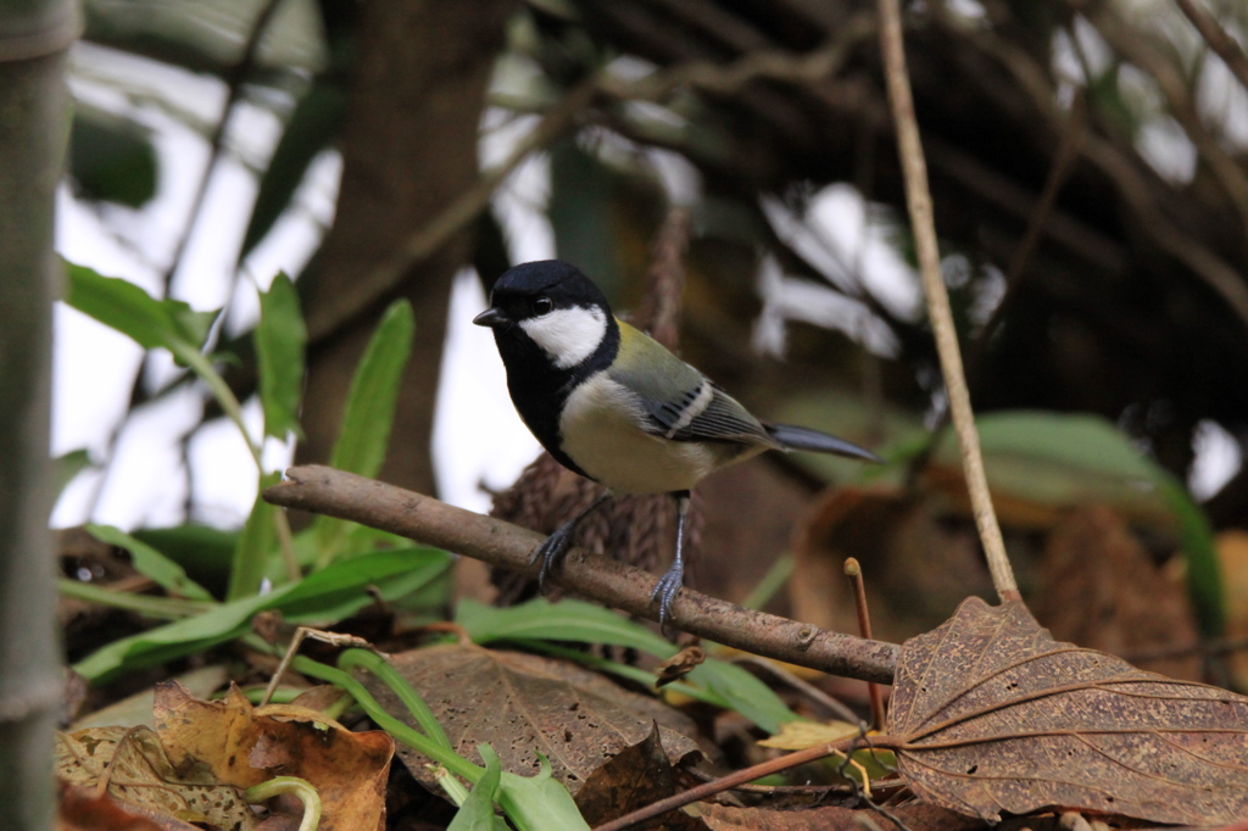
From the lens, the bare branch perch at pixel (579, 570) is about 21in away.
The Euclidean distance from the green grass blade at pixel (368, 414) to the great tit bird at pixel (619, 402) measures 4in.
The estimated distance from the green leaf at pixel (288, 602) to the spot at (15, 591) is 8in.
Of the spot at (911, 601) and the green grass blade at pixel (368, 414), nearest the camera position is the green grass blade at pixel (368, 414).
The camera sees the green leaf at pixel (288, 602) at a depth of 21in.
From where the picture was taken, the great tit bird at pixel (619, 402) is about 24in away.
